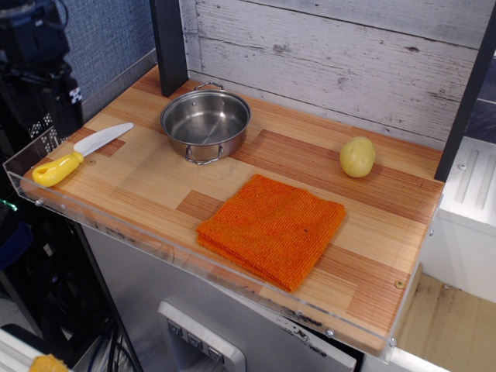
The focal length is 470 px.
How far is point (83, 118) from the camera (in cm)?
42.8
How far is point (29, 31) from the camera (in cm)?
38.4
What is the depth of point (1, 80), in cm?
42.2
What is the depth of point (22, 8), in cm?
36.9
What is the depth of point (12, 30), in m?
0.374
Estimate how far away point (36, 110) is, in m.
0.458
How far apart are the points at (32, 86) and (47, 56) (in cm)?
3.2
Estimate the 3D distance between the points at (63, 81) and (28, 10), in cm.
5.9
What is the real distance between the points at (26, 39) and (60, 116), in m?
0.066
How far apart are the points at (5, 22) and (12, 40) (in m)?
0.015
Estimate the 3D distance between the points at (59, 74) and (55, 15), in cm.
5.8
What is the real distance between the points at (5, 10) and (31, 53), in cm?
3.7
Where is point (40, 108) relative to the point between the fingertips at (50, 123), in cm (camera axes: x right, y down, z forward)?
-1.7, -1.7, 1.7
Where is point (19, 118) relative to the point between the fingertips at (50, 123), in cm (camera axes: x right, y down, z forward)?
-3.0, -0.5, 0.1
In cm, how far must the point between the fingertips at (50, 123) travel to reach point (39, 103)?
3.1
